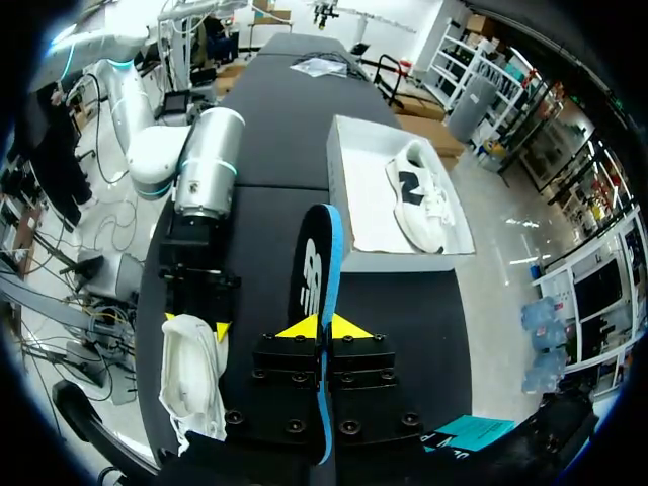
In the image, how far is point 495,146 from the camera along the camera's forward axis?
2111 millimetres

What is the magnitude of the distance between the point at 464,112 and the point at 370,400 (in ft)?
11.337

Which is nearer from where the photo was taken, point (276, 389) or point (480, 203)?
point (276, 389)

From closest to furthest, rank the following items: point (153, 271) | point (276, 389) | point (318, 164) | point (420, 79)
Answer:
point (276, 389), point (153, 271), point (318, 164), point (420, 79)

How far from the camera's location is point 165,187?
31.3 cm

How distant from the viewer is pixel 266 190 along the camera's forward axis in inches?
17.94

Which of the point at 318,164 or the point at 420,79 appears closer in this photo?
the point at 318,164

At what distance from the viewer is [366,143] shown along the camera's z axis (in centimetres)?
55.7

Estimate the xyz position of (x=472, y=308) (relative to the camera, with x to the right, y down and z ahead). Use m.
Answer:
(1.135, 0.541, 1.315)

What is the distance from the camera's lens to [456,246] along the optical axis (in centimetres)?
40.4

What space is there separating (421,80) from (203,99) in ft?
14.457

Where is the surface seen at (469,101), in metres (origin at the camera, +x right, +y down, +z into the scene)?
(1.998, -1.906, 2.023)

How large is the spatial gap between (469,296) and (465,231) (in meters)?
1.345

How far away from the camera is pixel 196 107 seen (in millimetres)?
1302

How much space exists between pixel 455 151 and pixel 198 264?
212.2 centimetres

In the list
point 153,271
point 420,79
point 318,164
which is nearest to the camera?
point 153,271

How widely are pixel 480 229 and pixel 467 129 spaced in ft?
5.803

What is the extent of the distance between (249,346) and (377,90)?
3.822ft

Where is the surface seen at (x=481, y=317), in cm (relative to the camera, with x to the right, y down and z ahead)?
(123.9, 62.8, 129.0)

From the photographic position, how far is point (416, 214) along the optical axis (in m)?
0.440

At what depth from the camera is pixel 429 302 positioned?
1.336 feet

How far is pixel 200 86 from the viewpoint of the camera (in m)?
1.448

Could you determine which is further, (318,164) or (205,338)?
(318,164)
